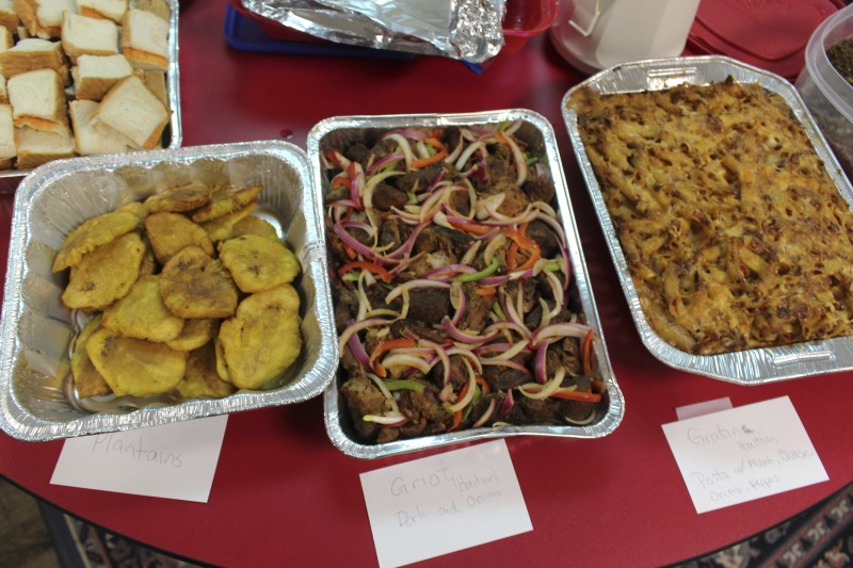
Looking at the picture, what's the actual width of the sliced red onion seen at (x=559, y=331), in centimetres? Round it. About 1 centimetre.
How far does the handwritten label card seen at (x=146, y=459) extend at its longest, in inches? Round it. It comes to about 5 inches.
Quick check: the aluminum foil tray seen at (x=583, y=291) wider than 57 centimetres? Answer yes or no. no
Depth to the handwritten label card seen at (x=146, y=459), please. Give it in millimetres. Maybe 528 millimetres.
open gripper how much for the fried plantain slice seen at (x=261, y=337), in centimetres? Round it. 6 centimetres
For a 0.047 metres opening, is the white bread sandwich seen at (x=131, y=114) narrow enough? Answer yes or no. no
